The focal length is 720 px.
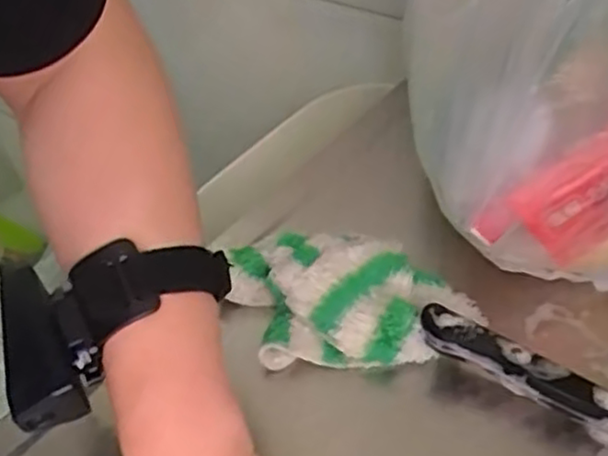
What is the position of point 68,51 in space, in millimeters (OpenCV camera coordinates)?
(-103, -77, 319)

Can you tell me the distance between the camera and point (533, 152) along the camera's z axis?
1.173ft

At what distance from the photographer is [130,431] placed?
0.983 feet

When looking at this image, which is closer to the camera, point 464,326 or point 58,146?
point 58,146

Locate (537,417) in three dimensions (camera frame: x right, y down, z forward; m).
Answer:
(0.117, 0.095, 0.360)

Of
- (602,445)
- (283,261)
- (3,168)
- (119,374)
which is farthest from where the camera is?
(3,168)

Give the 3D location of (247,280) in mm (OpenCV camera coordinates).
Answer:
(-33, 31, 427)

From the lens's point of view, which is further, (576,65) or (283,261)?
(283,261)

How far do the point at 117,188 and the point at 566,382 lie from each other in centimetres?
22.8

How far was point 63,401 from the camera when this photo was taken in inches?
12.47

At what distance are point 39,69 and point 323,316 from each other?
0.185 meters

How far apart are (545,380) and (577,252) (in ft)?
0.259

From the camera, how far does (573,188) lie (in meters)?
0.363

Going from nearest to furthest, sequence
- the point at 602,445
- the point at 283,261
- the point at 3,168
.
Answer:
the point at 602,445
the point at 283,261
the point at 3,168

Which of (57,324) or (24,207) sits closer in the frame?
(57,324)

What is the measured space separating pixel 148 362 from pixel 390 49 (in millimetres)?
463

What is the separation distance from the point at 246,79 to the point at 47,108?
1.851ft

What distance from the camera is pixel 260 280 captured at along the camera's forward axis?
0.426 m

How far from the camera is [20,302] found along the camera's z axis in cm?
33.2

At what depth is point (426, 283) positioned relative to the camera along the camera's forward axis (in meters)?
0.408

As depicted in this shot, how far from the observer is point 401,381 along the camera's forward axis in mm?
388

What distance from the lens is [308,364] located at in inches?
15.51

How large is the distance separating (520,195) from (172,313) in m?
0.186
